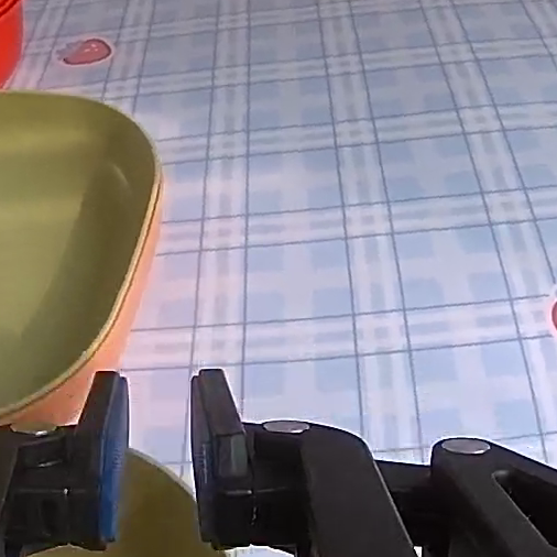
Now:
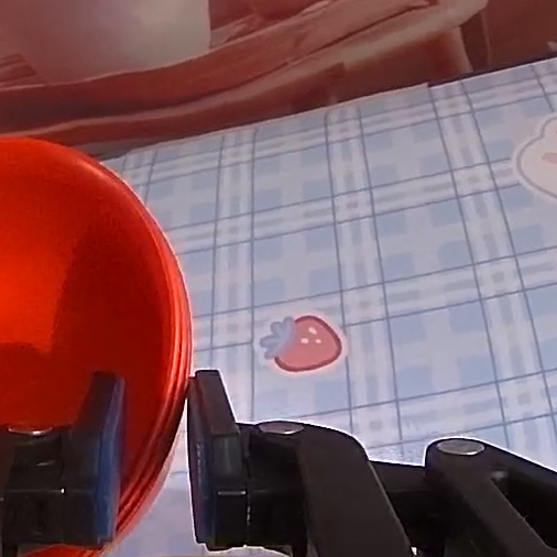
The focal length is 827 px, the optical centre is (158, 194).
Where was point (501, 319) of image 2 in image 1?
[227, 40]
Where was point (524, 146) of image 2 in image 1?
out of view
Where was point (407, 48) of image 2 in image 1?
out of view
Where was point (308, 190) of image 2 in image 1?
out of view
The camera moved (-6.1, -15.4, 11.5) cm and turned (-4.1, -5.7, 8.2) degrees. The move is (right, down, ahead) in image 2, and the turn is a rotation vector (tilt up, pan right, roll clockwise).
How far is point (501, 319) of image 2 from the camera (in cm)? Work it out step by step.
Match in image 1: (227, 40)
Lens distortion: too large to triangulate
Depth ≈ 27.0 cm
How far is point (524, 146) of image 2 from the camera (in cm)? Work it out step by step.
Match in image 1: out of view, so can't triangulate
Depth ≈ 31.9 cm
